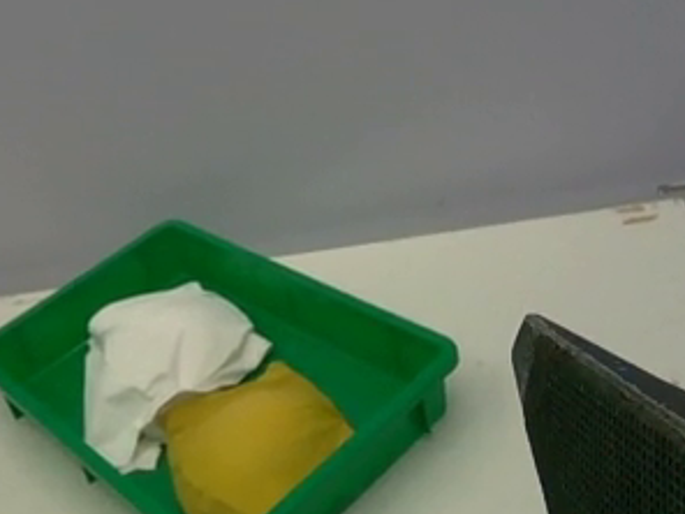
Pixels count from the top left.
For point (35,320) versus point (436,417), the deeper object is point (35,320).
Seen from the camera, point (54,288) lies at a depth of 101.1 cm.
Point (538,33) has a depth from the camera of 83.8 cm.
